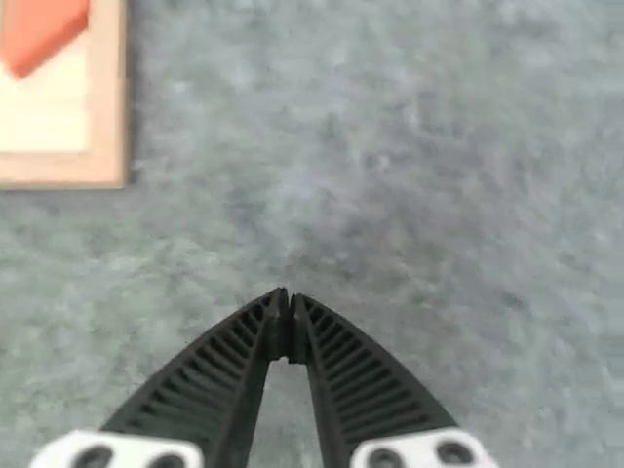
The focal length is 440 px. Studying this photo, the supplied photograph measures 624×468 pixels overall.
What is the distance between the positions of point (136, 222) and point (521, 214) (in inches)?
5.71

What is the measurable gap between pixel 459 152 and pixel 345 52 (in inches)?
2.34

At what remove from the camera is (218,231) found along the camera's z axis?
0.513ft

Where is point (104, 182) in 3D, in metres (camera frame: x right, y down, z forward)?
(-0.067, -0.015, 0.146)

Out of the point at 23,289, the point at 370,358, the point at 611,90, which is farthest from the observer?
the point at 611,90

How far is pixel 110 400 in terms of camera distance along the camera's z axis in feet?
0.47

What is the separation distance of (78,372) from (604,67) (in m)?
0.24

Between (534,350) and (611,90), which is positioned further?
(611,90)

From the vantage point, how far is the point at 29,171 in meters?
0.14

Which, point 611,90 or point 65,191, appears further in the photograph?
point 611,90

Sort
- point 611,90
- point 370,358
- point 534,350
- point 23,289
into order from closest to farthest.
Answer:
point 370,358 < point 23,289 < point 534,350 < point 611,90

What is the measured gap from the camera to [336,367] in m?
0.10

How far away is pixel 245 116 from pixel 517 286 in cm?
12.2

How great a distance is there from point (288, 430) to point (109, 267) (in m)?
0.08

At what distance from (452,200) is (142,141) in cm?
11.7

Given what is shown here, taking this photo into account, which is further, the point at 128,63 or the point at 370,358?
the point at 128,63

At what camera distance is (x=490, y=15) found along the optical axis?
186mm

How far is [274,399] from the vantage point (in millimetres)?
152

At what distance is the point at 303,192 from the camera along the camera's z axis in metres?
0.16

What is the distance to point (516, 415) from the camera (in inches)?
6.50

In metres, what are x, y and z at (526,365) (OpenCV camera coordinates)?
(0.083, 0.052, 0.168)

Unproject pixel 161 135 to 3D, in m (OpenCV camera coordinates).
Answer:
(-0.052, -0.033, 0.158)

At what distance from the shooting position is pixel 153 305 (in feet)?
0.49
